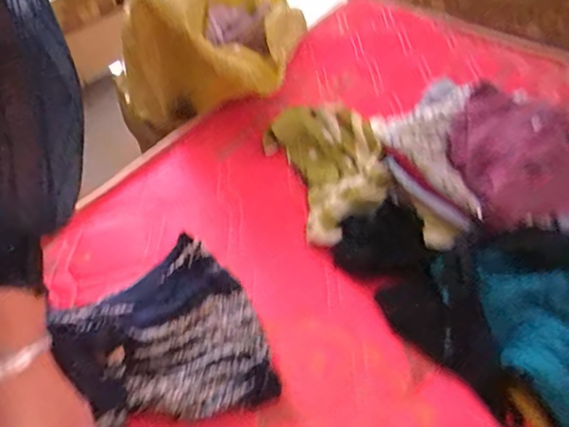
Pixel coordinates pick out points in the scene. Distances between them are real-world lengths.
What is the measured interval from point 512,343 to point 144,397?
0.401 metres

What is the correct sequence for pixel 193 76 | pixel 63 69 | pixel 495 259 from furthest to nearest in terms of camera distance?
pixel 193 76, pixel 495 259, pixel 63 69

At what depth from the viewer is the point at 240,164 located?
732 mm

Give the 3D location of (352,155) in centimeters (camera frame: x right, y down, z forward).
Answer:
(10.5, -9.0, 72.2)

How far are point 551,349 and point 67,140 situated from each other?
1.726 feet

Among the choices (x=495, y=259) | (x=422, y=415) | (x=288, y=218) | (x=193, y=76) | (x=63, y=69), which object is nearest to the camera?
(x=63, y=69)

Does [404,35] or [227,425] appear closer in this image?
[227,425]

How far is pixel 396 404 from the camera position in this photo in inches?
19.99

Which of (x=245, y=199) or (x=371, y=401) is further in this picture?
(x=245, y=199)

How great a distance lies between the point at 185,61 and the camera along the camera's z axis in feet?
2.419

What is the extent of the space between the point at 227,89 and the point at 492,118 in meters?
0.409

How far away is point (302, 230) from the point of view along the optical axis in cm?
65.2

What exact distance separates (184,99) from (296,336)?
43.0 centimetres

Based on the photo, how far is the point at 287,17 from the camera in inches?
38.64

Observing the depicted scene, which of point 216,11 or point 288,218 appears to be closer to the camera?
point 288,218

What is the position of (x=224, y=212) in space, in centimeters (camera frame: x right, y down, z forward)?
(-8.7, -0.2, 68.1)

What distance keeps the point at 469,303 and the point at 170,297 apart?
0.351 meters

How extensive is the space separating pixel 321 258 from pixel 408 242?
116mm

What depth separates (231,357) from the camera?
1.658 ft

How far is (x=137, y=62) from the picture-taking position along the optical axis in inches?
32.46

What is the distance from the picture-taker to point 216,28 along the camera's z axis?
0.944 metres

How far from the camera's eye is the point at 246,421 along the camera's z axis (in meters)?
0.460

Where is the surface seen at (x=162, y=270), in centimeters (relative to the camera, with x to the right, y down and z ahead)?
(-15.0, 7.0, 57.4)
